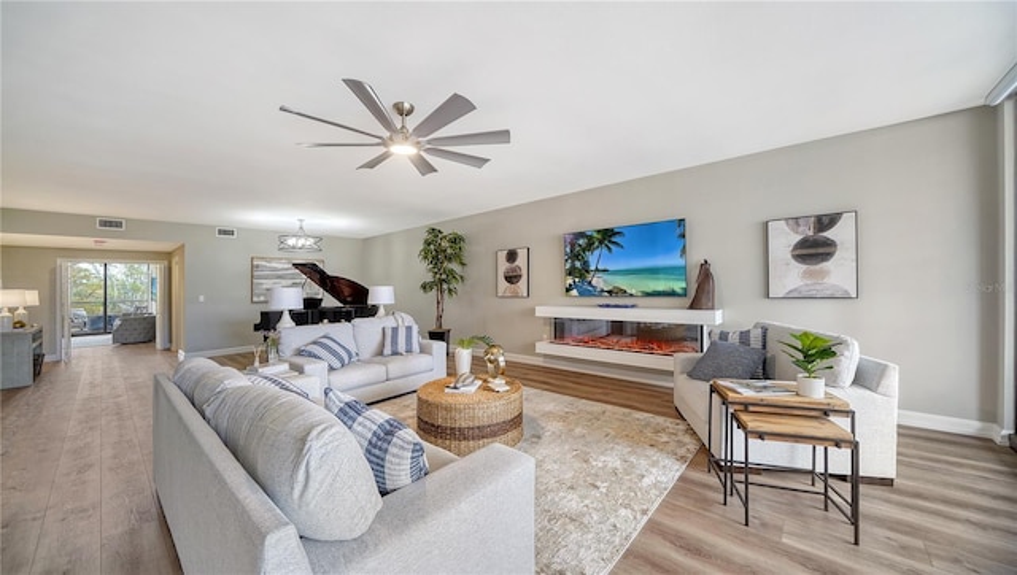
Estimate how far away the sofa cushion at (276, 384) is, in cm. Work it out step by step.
Opposite edges: (248, 376), (309, 395)
True size ≈ 30.3 cm
Size in the image = √((309 − 248)² + (395 − 376)²) = 64 px
Focal length ≈ 370 px
Depth = focal length × true size ÷ size in the image = 370 × 30.3 ÷ 64 = 175.2 cm
